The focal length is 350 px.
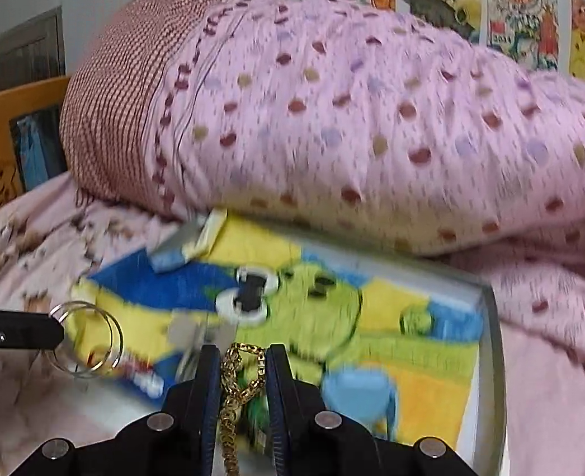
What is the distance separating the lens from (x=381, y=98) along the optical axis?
12.09 inches

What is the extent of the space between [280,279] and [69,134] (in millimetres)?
399

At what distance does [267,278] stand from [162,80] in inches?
11.12

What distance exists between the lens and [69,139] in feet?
1.439

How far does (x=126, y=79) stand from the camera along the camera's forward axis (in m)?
0.402

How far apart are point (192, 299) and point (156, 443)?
0.917 ft

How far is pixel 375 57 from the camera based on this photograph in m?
0.332

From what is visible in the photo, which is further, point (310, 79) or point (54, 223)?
point (54, 223)

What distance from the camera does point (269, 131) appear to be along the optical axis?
1.087ft

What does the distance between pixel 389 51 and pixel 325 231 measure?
0.731 feet

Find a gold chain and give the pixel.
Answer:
(232, 398)

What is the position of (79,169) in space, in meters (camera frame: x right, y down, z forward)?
(-0.323, -0.112, 0.448)

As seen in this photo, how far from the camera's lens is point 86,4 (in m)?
0.949

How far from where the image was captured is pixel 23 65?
1.110m

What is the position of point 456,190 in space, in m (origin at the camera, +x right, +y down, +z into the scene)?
(0.142, -0.042, 0.271)

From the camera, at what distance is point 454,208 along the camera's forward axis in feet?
0.913

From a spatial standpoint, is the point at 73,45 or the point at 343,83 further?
the point at 73,45

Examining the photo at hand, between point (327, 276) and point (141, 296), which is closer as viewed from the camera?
point (141, 296)
